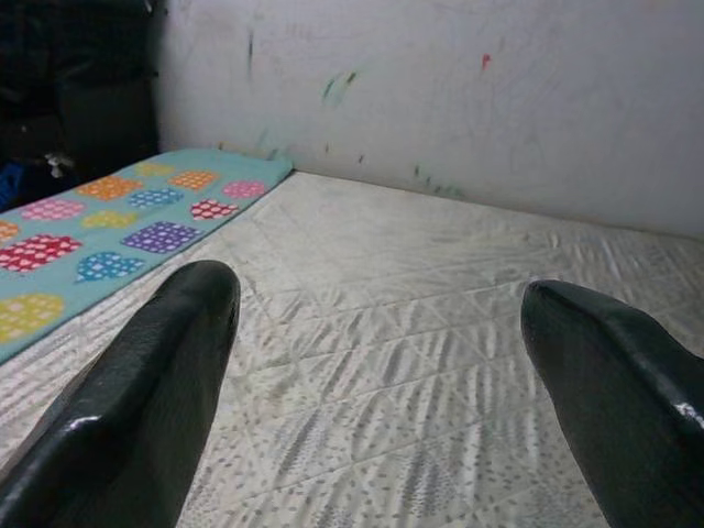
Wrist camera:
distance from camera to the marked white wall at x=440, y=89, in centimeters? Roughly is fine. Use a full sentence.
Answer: Along the camera's viewing axis, the marked white wall at x=440, y=89 is 122 centimeters out.
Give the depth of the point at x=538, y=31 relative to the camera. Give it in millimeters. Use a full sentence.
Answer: Seen from the camera, the point at x=538, y=31 lies at a depth of 1083 millimeters.
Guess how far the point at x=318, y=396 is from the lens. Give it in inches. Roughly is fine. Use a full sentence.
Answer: The distance from the camera to the point at x=318, y=396 is 23 inches.
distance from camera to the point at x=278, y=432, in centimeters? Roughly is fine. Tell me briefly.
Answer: The point at x=278, y=432 sits 54 centimeters from the camera.
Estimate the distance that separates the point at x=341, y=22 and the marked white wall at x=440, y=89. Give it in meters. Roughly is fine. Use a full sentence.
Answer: The straight-line distance between the point at x=341, y=22 and the marked white wall at x=440, y=89 is 0.33 meters.
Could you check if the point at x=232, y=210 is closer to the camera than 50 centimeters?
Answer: No
